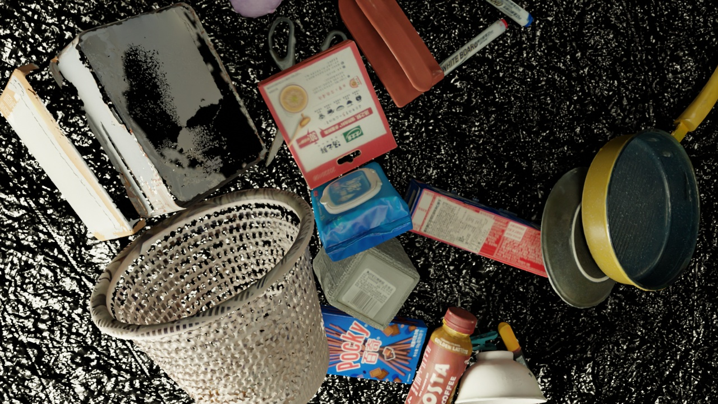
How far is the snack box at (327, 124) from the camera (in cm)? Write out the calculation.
Edge pixels: (303, 60), (356, 167)
Actual size ≈ 13.3 cm
Size in pixels = √((356 − 303)² + (167 − 60)²) = 119 px
Focal length ≈ 510 px
Distance = focal length × actual size / size in pixels = 510 × 13.3 / 119 = 57.0 cm
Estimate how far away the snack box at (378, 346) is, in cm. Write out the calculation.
Edge pixels: (322, 317), (426, 333)
Actual size ≈ 13.7 cm
Size in pixels = √((426 − 322)² + (333 − 317)²) = 105 px
Distance = focal length × actual size / size in pixels = 510 × 13.7 / 105 = 66.5 cm
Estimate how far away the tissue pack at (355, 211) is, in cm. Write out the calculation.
Edge pixels: (320, 239), (405, 201)
Actual size ≈ 10.1 cm
Size in pixels = √((405 − 320)² + (239 − 201)²) = 93 px
Distance = focal length × actual size / size in pixels = 510 × 10.1 / 93 = 55.4 cm
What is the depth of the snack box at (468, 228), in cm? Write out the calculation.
Edge pixels: (406, 201), (541, 248)
Actual size ≈ 17.9 cm
Size in pixels = √((541 − 406)² + (248 − 201)²) = 143 px
Distance = focal length × actual size / size in pixels = 510 × 17.9 / 143 = 63.8 cm
